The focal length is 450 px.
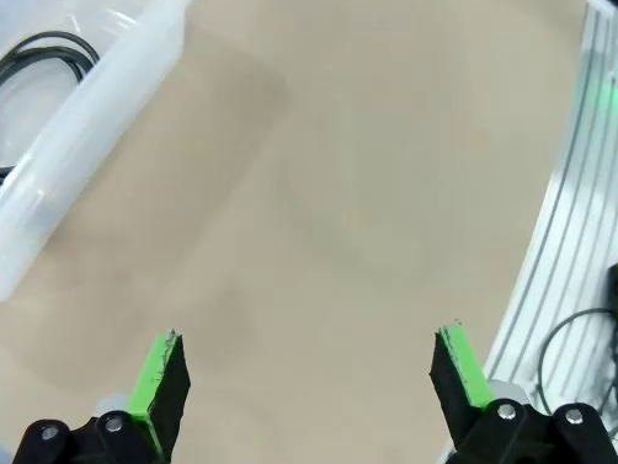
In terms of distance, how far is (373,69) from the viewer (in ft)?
1.35

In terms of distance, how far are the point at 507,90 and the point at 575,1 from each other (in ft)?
0.84

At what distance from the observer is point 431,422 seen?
33.8 cm

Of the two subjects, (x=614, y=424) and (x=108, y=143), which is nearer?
(x=108, y=143)

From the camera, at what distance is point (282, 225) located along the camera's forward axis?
0.36m

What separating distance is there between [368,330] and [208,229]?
0.498ft

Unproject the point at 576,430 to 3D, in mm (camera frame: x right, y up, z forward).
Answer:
(62, -47, 84)

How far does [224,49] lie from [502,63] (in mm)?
301

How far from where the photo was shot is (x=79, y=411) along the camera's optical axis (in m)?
0.30

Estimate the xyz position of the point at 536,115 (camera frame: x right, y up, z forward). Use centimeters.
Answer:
(24.7, 12.5, 43.0)

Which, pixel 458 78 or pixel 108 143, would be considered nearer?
pixel 108 143

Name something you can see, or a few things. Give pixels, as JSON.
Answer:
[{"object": "clear plastic bin", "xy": [153, 31]}]

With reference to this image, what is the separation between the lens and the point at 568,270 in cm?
55.0

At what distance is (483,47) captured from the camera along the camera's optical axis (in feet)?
1.45

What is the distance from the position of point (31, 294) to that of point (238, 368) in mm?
184

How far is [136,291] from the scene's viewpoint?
0.33 m

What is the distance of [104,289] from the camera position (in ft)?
1.08

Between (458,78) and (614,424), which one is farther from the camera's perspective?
(614,424)
